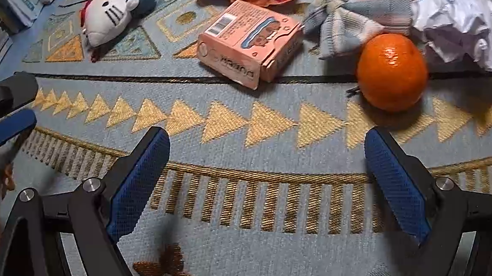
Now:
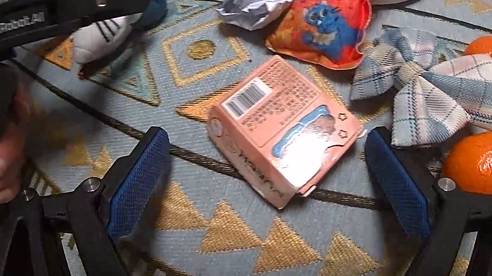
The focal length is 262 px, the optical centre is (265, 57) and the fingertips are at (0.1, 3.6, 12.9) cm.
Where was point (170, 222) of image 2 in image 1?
[177, 127]
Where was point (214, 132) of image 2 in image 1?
[202, 54]
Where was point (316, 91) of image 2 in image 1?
[265, 11]
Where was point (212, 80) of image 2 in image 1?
[197, 32]
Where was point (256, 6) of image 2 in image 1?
out of view
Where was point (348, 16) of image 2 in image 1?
out of view
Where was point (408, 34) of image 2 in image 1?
out of view
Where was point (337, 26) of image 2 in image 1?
out of view
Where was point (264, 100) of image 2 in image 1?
[232, 23]
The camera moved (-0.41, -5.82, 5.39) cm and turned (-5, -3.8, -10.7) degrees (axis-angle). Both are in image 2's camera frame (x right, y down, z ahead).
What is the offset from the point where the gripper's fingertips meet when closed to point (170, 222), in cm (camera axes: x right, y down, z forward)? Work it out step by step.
Same point in image 1: (177, 127)
Lens distortion: too large to triangulate
Depth ≈ 10.0 cm
Right of the camera ≈ -4.5 cm
Down from the camera ≈ 7.8 cm
Offset = (right, down, depth) − fingertips = (-4.5, 7.8, 10.0) − (0.1, 3.6, 12.9) = (-4.6, 4.2, -2.9) cm
Is that point where the fingertips would close? no
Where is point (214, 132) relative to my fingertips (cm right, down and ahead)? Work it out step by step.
Same point in image 1: (202, 54)
Lens distortion: small
With the camera's turn undone = (202, 54) rotated by (5, 3.8, 10.7) degrees = (223, 21)
Parallax in y = 21 − 132 = -111 px
Pixels from centre = 21 − 57 = -36 px
Depth = (focal length × move down − pixels from centre × move ahead) / parallax = (262 × (-5.82) − (-36) × 5.39) / (-111) = (-1524.84 − (-194.04)) / (-111) = -1330.8 / (-111) = 12.0 cm
Right of the camera ≈ -2.4 cm
Down from the camera ≈ 3.6 cm
Offset = (right, down, depth) − fingertips = (-2.4, 3.6, 12.0) − (0.1, 3.6, 12.9) = (-2.5, 0.0, -0.9) cm
Is that point where the fingertips would close? maybe
